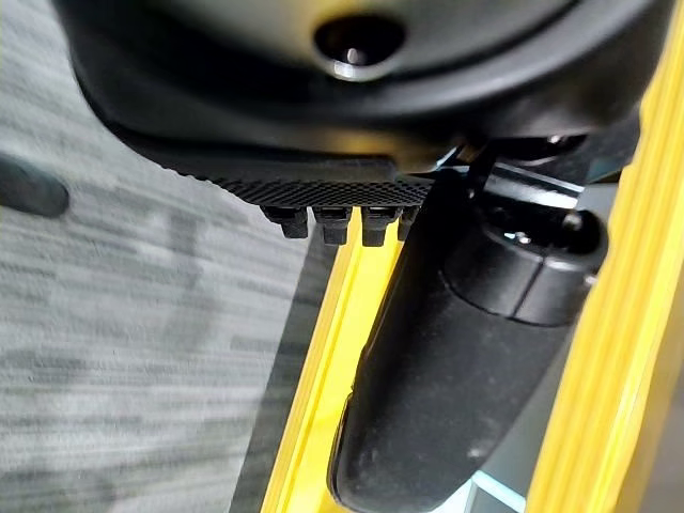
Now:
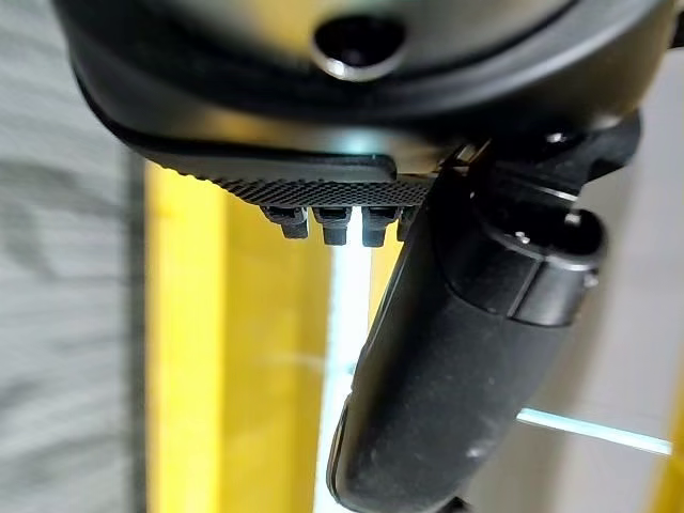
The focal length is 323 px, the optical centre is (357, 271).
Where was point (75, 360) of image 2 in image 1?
[226, 335]
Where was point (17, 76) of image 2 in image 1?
hidden
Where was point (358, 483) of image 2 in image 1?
on the gripper
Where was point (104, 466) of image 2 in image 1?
[209, 439]
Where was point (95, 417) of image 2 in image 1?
[221, 390]
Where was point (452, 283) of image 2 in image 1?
on the gripper
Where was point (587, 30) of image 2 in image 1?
on the gripper
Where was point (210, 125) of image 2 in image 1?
on the gripper
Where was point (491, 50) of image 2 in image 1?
on the gripper
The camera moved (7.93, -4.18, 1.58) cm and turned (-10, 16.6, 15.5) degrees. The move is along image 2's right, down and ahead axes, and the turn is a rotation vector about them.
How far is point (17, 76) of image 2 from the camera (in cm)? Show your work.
In image 1: hidden, so can't triangulate
Estimated depth ≈ 45.3 cm
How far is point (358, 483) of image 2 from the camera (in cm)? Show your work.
In image 1: it moves with the camera, so can't triangulate
Estimated depth ≈ 8.5 cm
